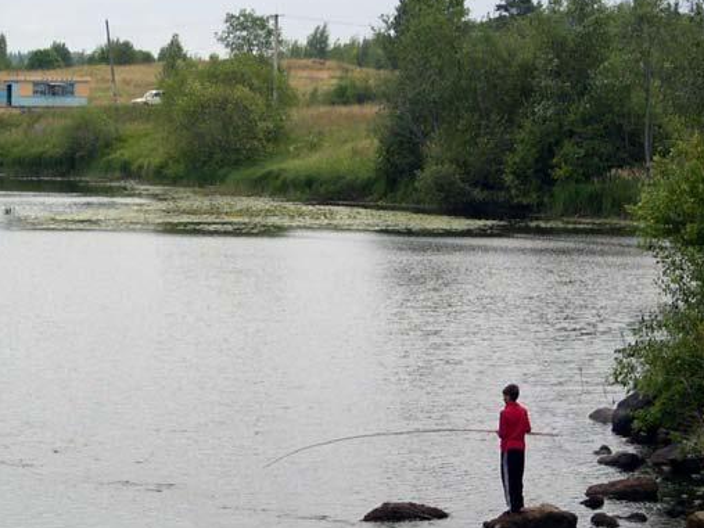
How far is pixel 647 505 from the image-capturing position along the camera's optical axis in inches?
1069

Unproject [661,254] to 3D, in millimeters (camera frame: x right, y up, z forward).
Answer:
(7850, 244, 38174)

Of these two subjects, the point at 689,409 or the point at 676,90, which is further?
the point at 676,90

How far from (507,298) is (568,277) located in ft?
22.8

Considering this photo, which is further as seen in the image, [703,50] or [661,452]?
[703,50]

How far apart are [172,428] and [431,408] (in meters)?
6.46

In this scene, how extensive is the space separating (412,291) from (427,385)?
1891 centimetres

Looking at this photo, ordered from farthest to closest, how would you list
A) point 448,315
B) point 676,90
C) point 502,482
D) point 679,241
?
1. point 676,90
2. point 448,315
3. point 679,241
4. point 502,482

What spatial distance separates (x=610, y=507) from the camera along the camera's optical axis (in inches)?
1059

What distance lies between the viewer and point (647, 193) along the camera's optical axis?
1389 inches

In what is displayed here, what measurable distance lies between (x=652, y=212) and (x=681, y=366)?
17.1 feet

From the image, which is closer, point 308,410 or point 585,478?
point 585,478

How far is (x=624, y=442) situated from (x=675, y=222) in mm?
5362

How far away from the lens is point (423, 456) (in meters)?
30.9

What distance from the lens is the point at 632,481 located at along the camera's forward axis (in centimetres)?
2770

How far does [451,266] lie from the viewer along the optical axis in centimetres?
6536

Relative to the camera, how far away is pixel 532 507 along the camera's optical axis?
977 inches

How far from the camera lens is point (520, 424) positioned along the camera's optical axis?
2482cm

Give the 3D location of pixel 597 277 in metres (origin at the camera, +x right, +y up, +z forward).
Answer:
(9.99, -0.57, 61.05)

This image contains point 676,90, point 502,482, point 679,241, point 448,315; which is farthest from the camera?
point 676,90

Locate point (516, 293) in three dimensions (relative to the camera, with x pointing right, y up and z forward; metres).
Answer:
(6.17, -1.10, 56.25)

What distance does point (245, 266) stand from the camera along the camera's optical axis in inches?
2572

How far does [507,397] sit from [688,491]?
5733 millimetres
